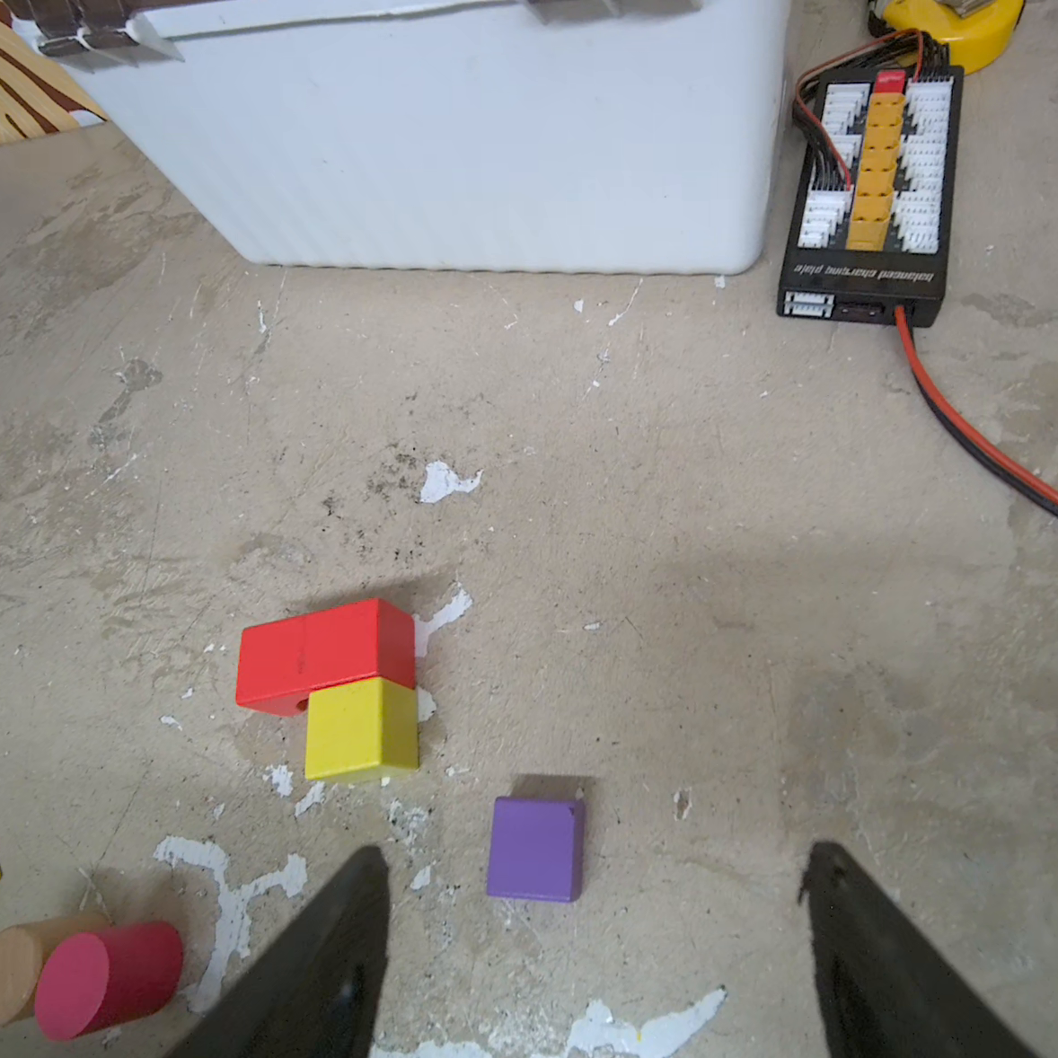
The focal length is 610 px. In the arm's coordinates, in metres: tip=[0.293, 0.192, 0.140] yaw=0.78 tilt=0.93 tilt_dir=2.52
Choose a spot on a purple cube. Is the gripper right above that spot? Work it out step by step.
Purple cube: at (533, 850)
Spot straight below the gripper: (672, 860)
Gap right in the picture ≈ -0.046 m
Gap up in the picture ≈ 0.003 m
Picture right, in the arm's axes = (cos(yaw), sin(yaw)) = (cos(0.78), sin(0.78)) = (0.711, 0.703)
Picture up, in the arm's axes = (-sin(yaw), cos(yaw)) = (-0.703, 0.711)
Move = gap right · picture right + gap up · picture up = -0.046 · (0.711, 0.703) + 0.003 · (-0.703, 0.711) = (-0.035, -0.030) m
Target = tip + move = (0.293, 0.192) + (-0.035, -0.030) = (0.258, 0.162) m
Length of the move = √((-0.035)² + (-0.030)²) = 0.046 m
Lined up (within 0.02 m)? 0.046 ≥ 0.02, so no
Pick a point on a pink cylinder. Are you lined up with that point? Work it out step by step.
Pink cylinder: at (113, 971)
Spot straight below the gripper: (672, 860)
Gap right in the picture ≈ -0.189 m
Gap up in the picture ≈ -0.031 m
Picture right, in the arm's axes = (cos(yaw), sin(yaw)) = (cos(0.78), sin(0.78)) = (0.711, 0.703)
Picture up, in the arm's axes = (-sin(yaw), cos(yaw)) = (-0.703, 0.711)
Move = gap right · picture right + gap up · picture up = -0.189 · (0.711, 0.703) + (-0.031) · (-0.703, 0.711) = (-0.113, -0.155) m
Target = tip + move = (0.293, 0.192) + (-0.113, -0.155) = (0.180, 0.037) m
Length of the move = √((-0.113)² + (-0.155)²) = 0.192 m
Lined up (within 0.02 m)? 0.192 ≥ 0.02, so no
